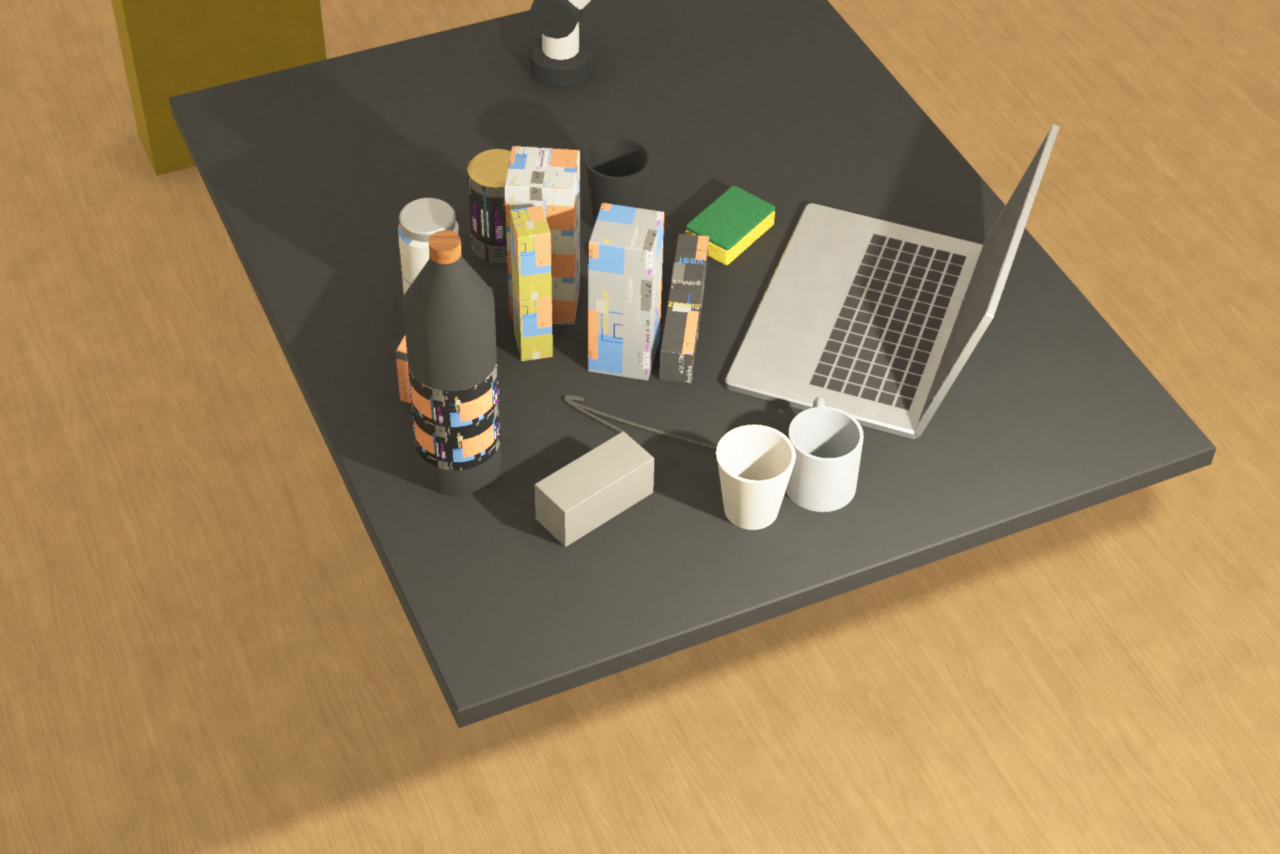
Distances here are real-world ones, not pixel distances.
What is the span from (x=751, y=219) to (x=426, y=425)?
53.2 centimetres

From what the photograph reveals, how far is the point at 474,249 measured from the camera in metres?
2.35

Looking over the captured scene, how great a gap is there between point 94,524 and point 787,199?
4.177ft

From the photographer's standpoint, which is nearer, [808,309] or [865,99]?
[808,309]

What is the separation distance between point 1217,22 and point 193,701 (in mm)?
2439

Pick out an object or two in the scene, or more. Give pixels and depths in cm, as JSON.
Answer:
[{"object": "laptop", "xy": [878, 312], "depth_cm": 228.3}]

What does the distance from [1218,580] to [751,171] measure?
3.565ft

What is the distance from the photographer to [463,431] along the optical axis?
79.94 inches

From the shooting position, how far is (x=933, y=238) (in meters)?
2.37

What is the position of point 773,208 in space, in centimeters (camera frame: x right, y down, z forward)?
(15.6, -25.5, 237.9)

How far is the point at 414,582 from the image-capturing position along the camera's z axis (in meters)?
2.02

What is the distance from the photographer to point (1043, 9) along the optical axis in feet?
13.34

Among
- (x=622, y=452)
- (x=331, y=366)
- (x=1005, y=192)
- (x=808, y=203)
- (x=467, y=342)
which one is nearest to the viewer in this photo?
(x=467, y=342)

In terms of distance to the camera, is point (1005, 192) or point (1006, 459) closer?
point (1006, 459)

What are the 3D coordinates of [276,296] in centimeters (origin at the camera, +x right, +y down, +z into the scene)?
(-41.0, -14.7, 230.1)

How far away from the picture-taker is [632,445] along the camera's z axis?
6.825ft

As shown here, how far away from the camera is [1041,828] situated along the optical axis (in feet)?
9.04

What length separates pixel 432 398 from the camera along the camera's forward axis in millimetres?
1999
